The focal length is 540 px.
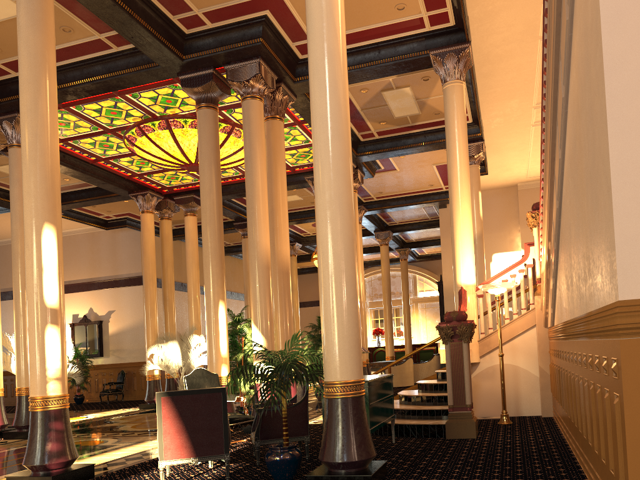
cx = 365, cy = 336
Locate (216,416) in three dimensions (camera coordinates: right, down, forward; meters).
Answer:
(-1.38, 0.76, 5.18)

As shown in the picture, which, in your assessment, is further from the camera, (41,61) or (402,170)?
(402,170)

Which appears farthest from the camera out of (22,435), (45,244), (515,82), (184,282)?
(184,282)

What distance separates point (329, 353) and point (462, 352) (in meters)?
2.65

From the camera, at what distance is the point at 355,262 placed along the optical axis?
4.80 m

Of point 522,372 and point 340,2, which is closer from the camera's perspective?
point 340,2

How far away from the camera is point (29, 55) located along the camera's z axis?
5610 millimetres

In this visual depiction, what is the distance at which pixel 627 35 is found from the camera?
2.86m

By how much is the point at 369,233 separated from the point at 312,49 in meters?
17.6

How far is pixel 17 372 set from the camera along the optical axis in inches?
389

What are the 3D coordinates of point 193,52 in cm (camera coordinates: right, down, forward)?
(-270, -442, 845)

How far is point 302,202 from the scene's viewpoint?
17.9 m

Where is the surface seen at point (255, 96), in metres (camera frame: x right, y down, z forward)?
(-1.77, -3.86, 8.74)

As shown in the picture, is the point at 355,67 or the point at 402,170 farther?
the point at 402,170

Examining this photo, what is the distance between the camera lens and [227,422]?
5200 millimetres

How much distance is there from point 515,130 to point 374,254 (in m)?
15.5

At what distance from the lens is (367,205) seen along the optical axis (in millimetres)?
18334

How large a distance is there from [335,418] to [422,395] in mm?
3366

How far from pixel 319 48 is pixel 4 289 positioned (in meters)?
20.7

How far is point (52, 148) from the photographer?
5688 millimetres

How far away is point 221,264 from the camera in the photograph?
352 inches

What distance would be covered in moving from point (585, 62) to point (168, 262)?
1401cm

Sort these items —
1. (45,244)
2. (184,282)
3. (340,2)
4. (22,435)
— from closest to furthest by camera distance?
(340,2) < (45,244) < (22,435) < (184,282)
